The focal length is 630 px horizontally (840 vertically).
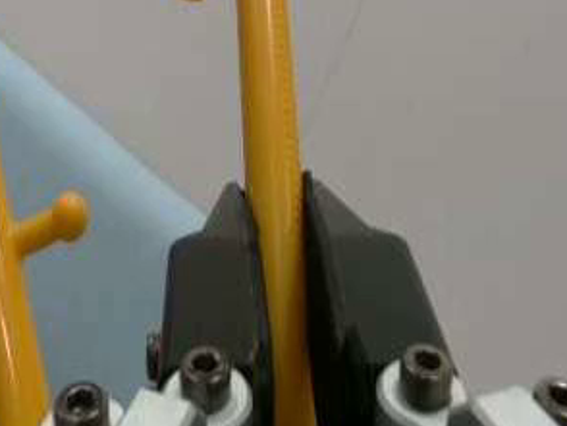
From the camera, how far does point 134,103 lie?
2.439 ft

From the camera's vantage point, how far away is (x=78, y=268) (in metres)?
0.668

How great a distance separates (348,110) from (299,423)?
1.952 feet

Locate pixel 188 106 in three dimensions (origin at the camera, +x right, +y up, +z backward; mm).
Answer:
(-112, 93, -736)

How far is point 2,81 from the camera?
72.4 centimetres

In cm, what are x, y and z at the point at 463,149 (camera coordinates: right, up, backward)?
(18.1, 4.8, -66.5)

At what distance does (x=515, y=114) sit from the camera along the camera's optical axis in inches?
25.81

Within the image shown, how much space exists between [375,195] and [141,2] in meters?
0.328

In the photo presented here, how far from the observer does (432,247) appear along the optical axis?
2.172 feet

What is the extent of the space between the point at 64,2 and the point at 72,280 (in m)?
0.283

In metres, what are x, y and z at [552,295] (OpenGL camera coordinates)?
(0.252, -0.059, -0.626)

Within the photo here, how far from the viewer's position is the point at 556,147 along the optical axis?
64.2 centimetres

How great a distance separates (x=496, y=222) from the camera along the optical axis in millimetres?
649

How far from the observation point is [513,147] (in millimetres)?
653

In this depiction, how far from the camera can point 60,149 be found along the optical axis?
0.702 metres

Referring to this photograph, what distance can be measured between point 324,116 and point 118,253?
0.822 feet

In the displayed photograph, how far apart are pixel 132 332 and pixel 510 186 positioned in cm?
39.4
